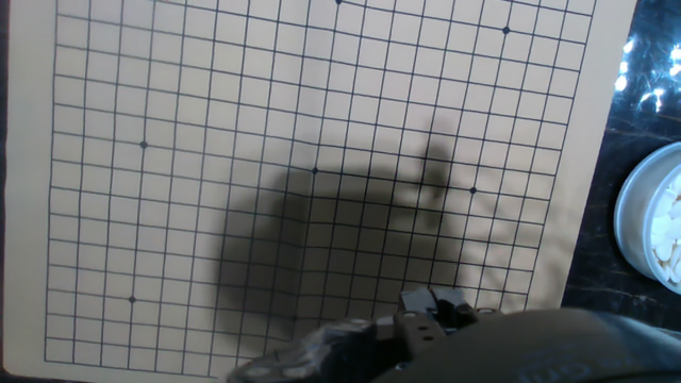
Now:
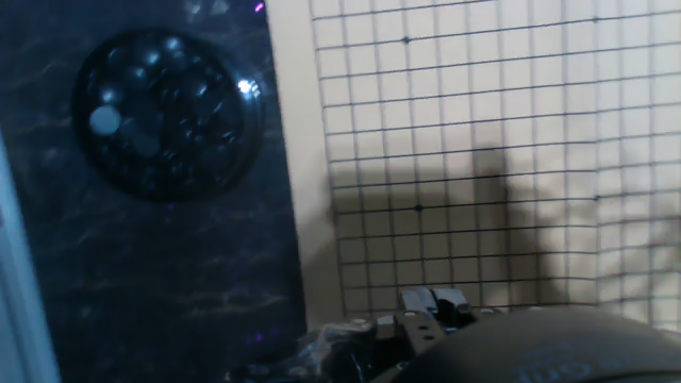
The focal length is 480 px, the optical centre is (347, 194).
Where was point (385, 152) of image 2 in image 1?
[117, 79]
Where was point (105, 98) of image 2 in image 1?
out of view
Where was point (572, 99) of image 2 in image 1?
[308, 72]
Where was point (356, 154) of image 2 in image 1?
[85, 74]
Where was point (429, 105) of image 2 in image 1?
[169, 42]
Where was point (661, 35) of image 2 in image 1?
[397, 32]
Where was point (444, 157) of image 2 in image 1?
[177, 99]
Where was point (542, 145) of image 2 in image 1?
[274, 109]
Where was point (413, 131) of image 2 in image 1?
[149, 64]
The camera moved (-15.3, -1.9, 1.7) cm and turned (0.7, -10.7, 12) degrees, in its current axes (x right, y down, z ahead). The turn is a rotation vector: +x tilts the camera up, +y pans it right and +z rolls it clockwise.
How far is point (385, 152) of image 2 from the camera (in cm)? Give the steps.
In image 1: (117, 79)
Lens distortion: small
Without the rotation = (117, 79) rotated by (-0.7, 10.7, -12) degrees = (203, 131)
Parallax in x = 203 − 385 = -182 px
Pixels from centre = 203 − 347 = -144 px
Depth = (focal length × move right − pixels from centre × move ahead) / parallax = (480 × (-15.3) − (-144) × 1.7) / (-182) = (-7344 − (-244.8)) / (-182) = -7099.2 / (-182) = 39.0 cm
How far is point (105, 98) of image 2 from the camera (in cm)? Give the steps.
In image 1: out of view, so can't triangulate
Depth ≈ 35.0 cm
